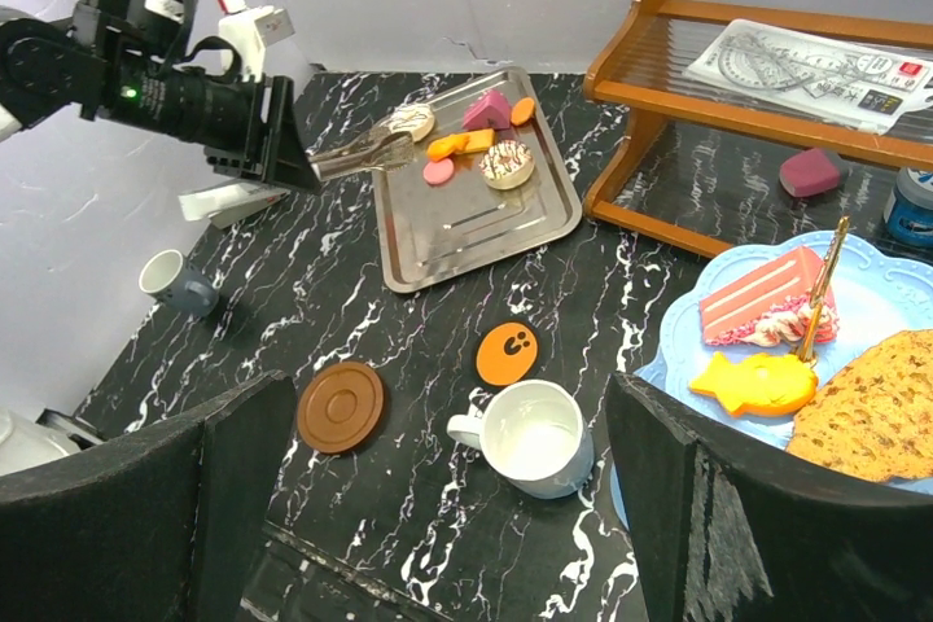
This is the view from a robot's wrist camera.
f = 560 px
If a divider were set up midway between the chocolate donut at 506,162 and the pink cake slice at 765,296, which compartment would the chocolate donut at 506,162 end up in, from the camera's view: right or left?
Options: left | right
left
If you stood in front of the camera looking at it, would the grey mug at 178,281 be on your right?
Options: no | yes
yes
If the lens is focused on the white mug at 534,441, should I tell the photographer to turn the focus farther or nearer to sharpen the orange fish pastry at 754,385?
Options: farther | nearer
nearer
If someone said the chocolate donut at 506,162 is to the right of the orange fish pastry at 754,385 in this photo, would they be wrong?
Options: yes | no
yes
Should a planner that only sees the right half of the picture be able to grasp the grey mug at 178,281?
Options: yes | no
no
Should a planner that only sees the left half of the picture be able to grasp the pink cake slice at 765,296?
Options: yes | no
no
